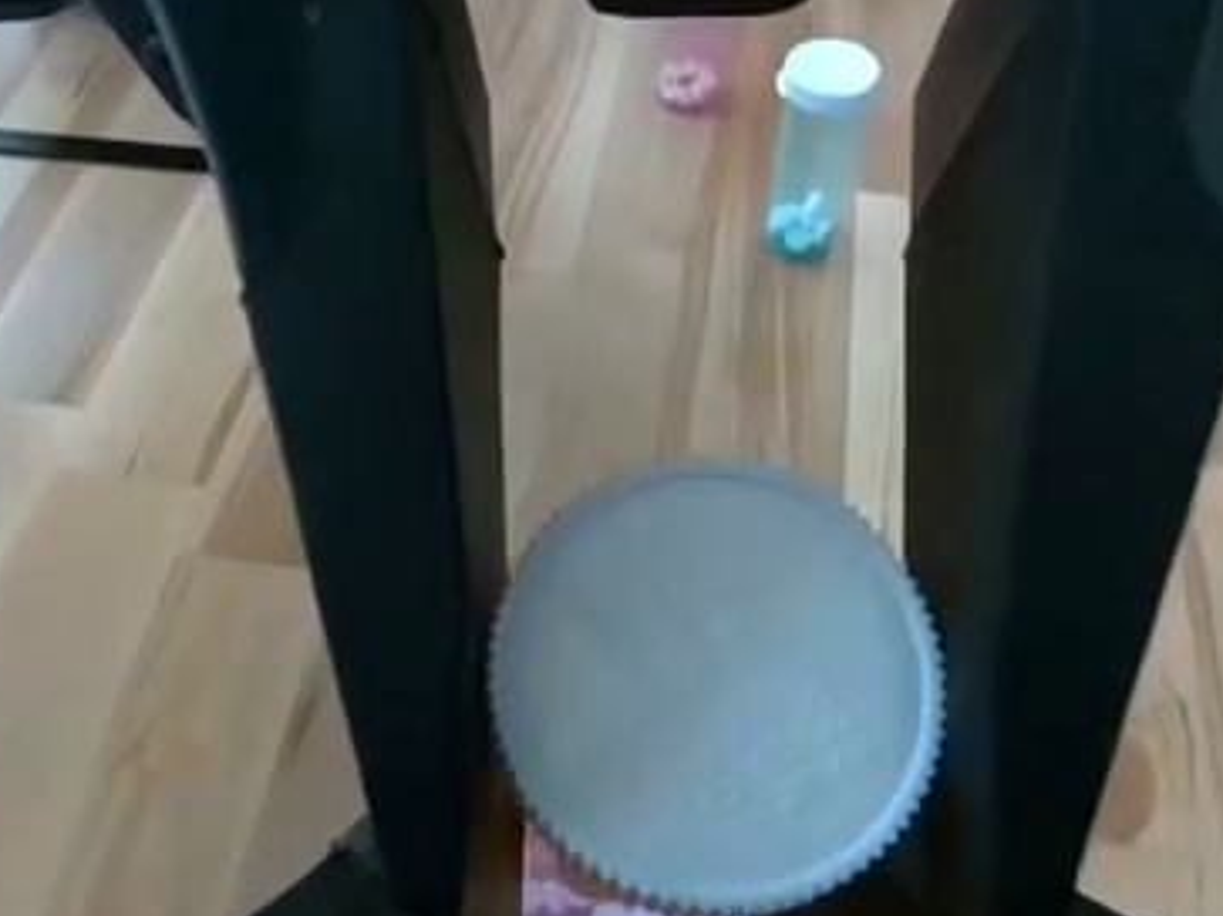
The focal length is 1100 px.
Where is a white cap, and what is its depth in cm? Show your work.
Pixel: (830, 65)
Edges: (779, 75), (877, 75)
Span in pixels = 877 - 779 = 98 px
True span ≈ 2.7 cm
Depth = focal length · true span / span in pixels = 1100 · 2.7 / 98 = 30.3 cm
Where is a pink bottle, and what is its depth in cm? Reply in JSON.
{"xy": [695, 62], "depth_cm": 40.1}
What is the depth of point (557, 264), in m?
0.352
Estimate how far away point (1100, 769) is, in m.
0.062
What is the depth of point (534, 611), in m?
0.069
